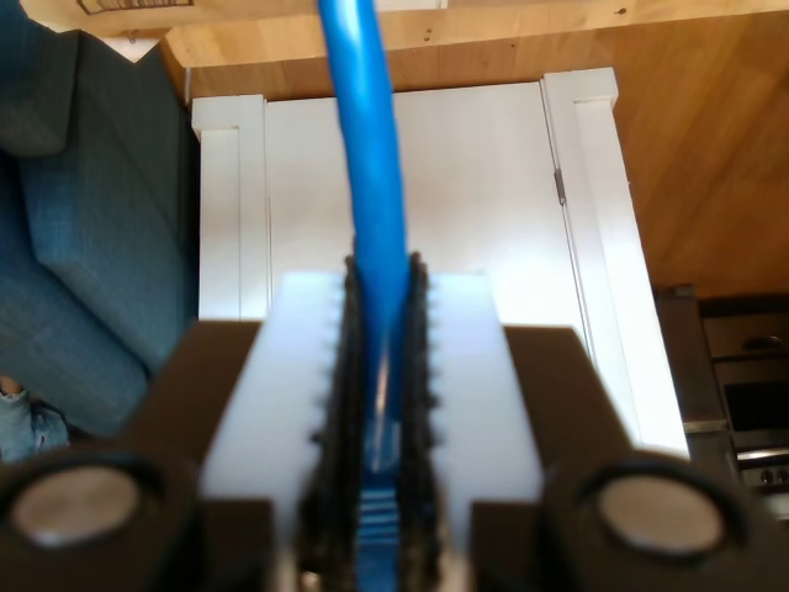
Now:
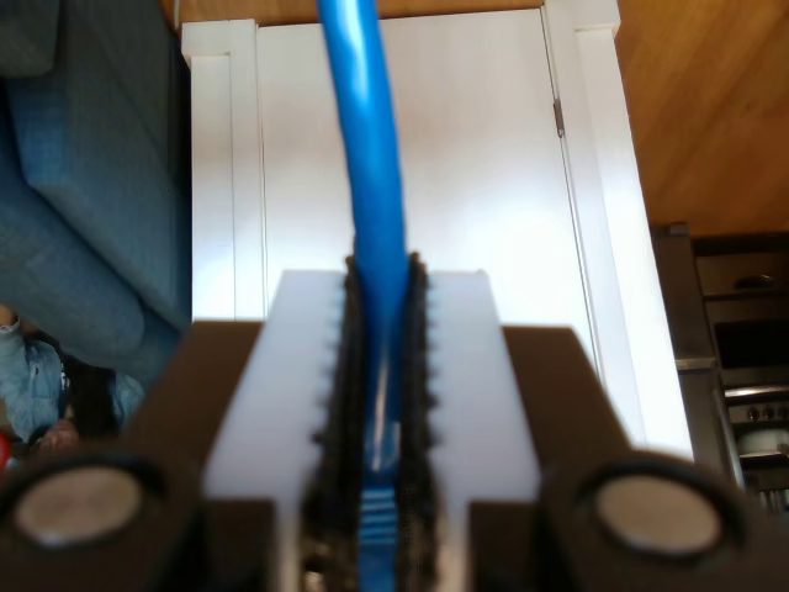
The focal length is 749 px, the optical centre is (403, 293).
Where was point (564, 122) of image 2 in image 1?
[565, 191]
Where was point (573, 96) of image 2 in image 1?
[574, 165]
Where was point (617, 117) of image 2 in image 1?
[617, 185]
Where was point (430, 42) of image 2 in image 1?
[433, 115]
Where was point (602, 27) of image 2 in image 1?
[600, 99]
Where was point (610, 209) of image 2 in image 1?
[614, 275]
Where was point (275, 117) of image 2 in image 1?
[282, 189]
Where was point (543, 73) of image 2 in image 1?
[543, 143]
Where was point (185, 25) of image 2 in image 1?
[195, 100]
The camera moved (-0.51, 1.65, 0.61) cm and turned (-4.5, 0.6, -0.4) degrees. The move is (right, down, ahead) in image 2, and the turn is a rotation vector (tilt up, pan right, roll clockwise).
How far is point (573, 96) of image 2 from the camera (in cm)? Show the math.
In image 1: (574, 165)
Lens distortion: small
With the camera's turn undone = (574, 165) rotated by (4.5, -0.6, 0.4) degrees = (570, 105)
Shift in y = 105 − 96 = 9 px, too small to triangulate
Depth by eye ≈ 163.0 cm
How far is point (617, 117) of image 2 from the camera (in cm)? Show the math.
In image 1: (617, 185)
Lens distortion: small
With the camera's turn undone = (617, 185) rotated by (4.5, -0.6, 0.4) degrees = (613, 126)
Shift in y = 126 − 117 = 9 px, too small to triangulate
Depth by eye ≈ 162.8 cm
